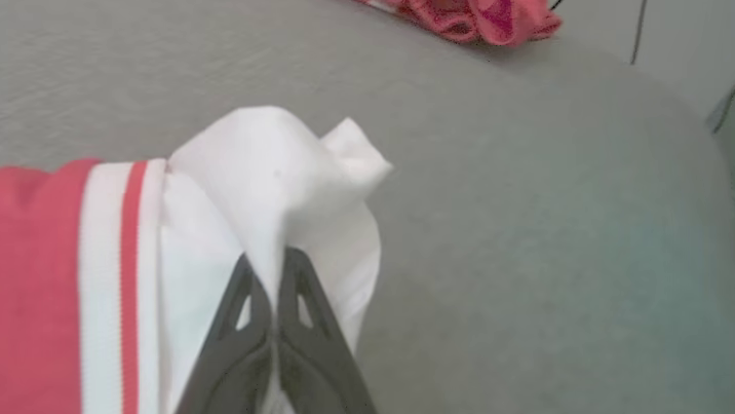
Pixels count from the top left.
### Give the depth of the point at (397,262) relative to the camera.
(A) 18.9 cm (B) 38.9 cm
(A) 18.9 cm

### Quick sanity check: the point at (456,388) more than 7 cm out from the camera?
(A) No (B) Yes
(B) Yes

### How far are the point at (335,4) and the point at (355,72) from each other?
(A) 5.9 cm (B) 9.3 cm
(B) 9.3 cm

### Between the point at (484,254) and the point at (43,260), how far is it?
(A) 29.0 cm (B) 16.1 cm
(B) 16.1 cm

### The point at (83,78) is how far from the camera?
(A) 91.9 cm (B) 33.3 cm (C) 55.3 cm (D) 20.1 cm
(D) 20.1 cm

